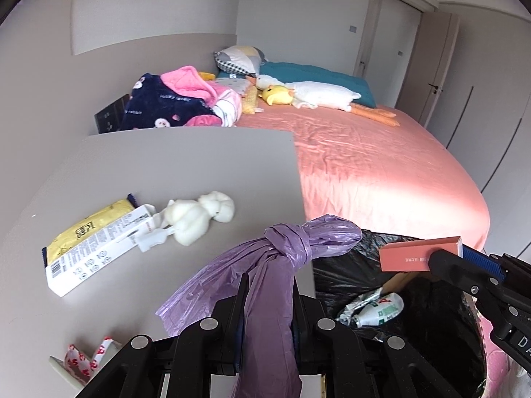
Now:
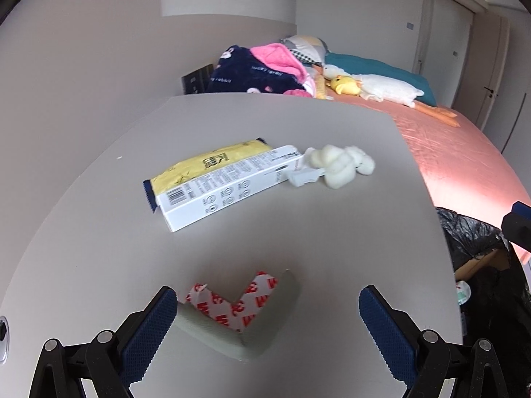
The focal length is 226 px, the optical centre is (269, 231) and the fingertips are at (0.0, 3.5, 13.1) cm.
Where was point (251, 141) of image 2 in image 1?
[118, 202]
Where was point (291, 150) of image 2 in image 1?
[143, 212]
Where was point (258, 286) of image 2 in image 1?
[105, 349]
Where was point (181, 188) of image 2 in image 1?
[59, 262]
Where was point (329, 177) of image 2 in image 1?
[179, 235]
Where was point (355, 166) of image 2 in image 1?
[209, 216]
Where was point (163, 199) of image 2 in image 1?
[49, 271]
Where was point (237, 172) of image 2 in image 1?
[96, 243]
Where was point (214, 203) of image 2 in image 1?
[83, 272]
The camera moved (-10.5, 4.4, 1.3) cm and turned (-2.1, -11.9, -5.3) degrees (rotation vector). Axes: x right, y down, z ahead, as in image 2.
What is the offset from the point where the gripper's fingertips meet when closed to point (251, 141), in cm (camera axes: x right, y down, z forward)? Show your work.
In image 1: (118, 202)
Lens distortion: too large to triangulate
Depth by eye ≈ 23.6 cm
Right of the camera ≈ -2.0 cm
Down from the camera ≈ -10.0 cm
Offset = (right, down, depth) - fingertips = (-2.0, -10.0, 23.6) - (0.0, 3.5, 13.1) = (-2.0, -13.5, 10.5) cm
Between the fingers? no
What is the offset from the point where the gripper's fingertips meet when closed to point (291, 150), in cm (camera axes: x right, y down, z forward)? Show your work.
In image 1: (143, 212)
Lens distortion: too large to triangulate
Depth by eye ≈ 21.8 cm
Right of the camera ≈ 2.2 cm
Down from the camera ≈ -8.2 cm
Offset = (right, down, depth) - fingertips = (2.2, -8.2, 21.8) - (0.0, 3.5, 13.1) = (2.2, -11.7, 8.7) cm
Between the fingers? no
